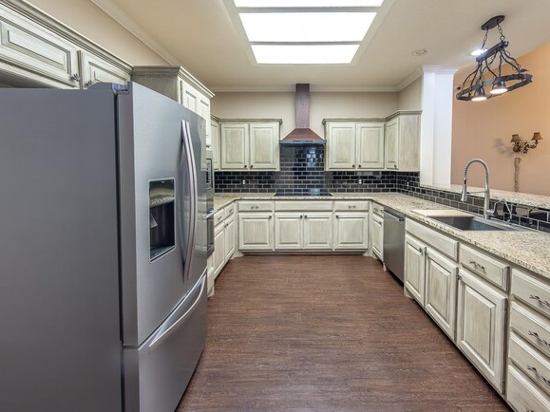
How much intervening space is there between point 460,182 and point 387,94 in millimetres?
2477

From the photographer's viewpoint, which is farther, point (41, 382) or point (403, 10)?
point (403, 10)

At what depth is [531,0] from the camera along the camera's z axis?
2.44 metres

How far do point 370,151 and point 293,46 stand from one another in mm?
2119

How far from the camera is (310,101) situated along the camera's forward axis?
516 cm

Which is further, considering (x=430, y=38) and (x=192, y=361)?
(x=430, y=38)

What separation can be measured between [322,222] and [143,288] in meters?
3.51

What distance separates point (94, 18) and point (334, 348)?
3.12 metres

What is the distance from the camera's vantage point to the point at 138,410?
4.21 ft

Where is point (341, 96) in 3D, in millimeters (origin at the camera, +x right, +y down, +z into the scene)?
(1108, -1823, 5175)

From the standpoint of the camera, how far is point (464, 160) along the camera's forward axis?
19.9ft

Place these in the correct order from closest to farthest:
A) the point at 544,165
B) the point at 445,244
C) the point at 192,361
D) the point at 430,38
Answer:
1. the point at 192,361
2. the point at 445,244
3. the point at 430,38
4. the point at 544,165

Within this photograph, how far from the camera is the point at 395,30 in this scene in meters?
3.01

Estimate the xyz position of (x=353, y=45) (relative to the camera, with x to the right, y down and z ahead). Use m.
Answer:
(0.84, -1.72, 3.32)

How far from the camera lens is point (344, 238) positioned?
4576 millimetres

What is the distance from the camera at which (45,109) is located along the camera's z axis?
47.5 inches

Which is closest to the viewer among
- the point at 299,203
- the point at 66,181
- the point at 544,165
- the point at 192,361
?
the point at 66,181

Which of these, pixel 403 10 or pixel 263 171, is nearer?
pixel 403 10

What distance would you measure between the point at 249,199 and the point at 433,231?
105 inches

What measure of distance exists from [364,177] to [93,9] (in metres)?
4.12

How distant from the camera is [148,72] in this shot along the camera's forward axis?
2.66 m

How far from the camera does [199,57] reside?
3.82m

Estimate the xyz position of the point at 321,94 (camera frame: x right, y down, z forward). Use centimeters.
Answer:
(77, -185, 517)
